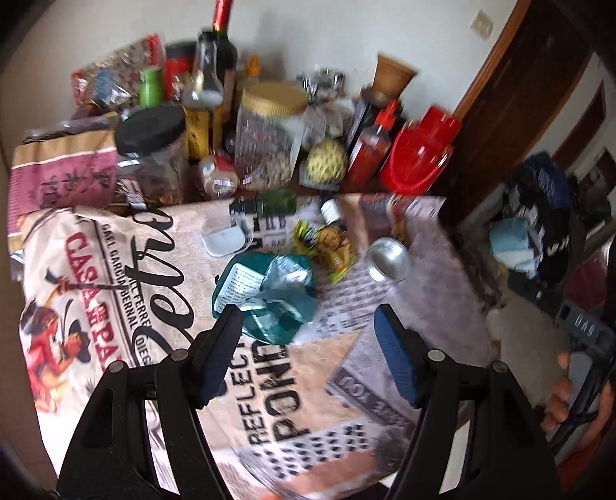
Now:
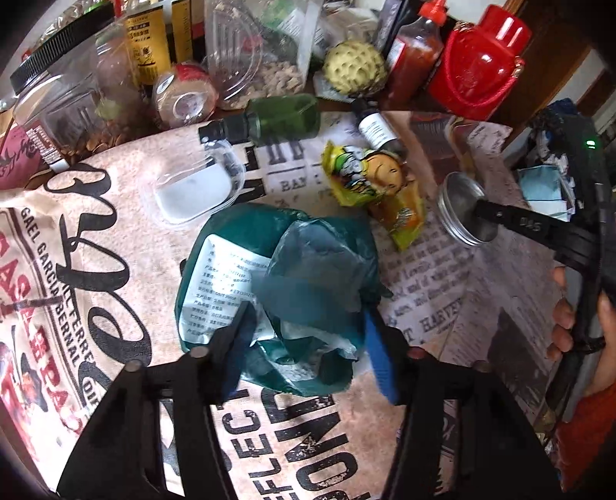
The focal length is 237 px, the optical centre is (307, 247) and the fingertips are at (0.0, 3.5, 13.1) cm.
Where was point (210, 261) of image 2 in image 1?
[234, 276]
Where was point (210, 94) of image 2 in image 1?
[234, 180]
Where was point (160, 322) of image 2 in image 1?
[200, 305]
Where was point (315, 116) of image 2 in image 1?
[294, 204]
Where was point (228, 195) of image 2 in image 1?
[243, 245]
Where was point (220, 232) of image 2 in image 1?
[241, 262]
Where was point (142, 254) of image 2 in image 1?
[192, 269]
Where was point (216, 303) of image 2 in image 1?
[235, 297]
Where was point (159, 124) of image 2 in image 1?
[202, 193]
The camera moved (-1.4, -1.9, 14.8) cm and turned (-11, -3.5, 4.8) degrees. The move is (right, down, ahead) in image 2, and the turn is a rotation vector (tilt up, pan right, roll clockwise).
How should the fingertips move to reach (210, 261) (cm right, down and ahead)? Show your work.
Match in image 1: (234, 276)
Lens distortion: small
With the camera's turn undone = (234, 276) rotated by (11, 3.5, -4.8) degrees = (251, 236)
Shift in x = 251 - 210 = 41 px
Pixels from centre = 251 - 307 = -56 px
Depth = (focal length · move right - pixels from centre · move ahead) / shift = (237 · (-1.4) - (-56) · 14.8) / 41 = (-331.8 - (-828.8)) / 41 = 497 / 41 = 12.1 cm
Right of the camera ≈ -5.3 cm
Down from the camera ≈ 0.8 cm
Offset = (right, down, depth) - fingertips = (-5.3, 0.8, 12.1) - (0.0, 3.5, 13.1) = (-5.3, -2.7, -1.0) cm
Between the fingers? no
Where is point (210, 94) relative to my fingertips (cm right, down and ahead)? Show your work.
Match in image 1: (234, 180)
Lens distortion: too large to triangulate
Depth by eye ≈ 15.7 cm
Right of the camera ≈ -8.3 cm
Down from the camera ≈ -12.9 cm
Offset = (right, down, depth) - fingertips = (-8.3, -12.9, 15.7) - (0.0, 3.5, 13.1) = (-8.3, -16.4, 2.6) cm
Between the fingers? no
